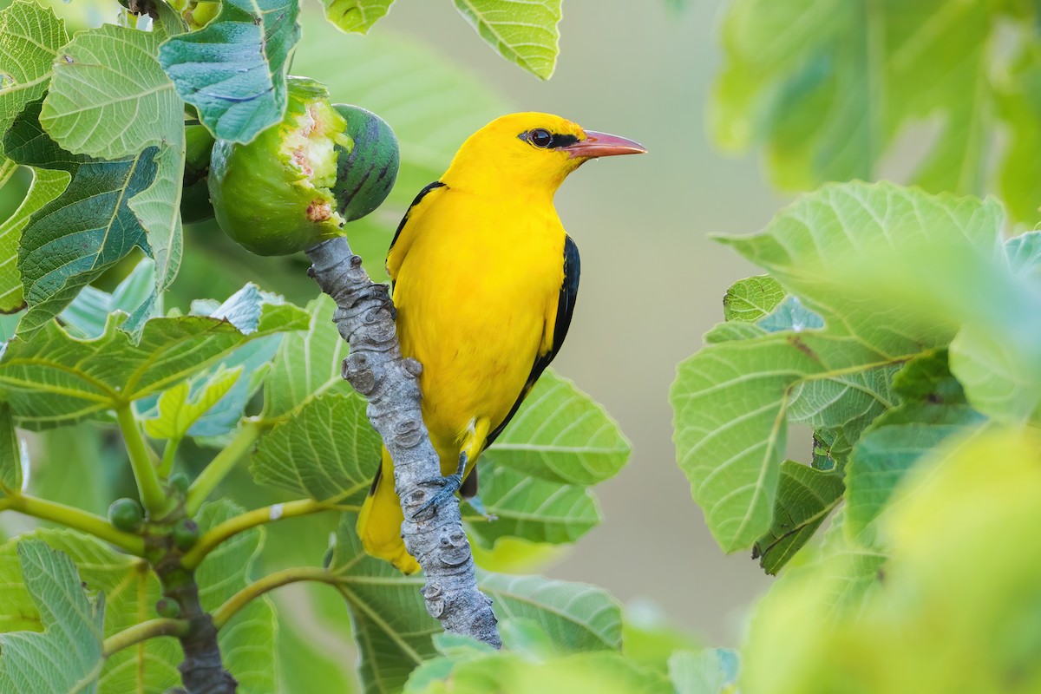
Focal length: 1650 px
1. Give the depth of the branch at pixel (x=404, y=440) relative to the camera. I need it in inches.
23.9 inches
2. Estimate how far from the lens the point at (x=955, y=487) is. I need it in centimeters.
35.1 centimeters
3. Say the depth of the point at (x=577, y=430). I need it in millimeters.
715 millimeters
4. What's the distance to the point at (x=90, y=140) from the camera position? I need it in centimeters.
54.0 centimeters
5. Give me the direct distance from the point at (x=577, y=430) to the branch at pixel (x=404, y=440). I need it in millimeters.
127 millimeters
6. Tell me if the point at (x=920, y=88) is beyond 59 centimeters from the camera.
Yes
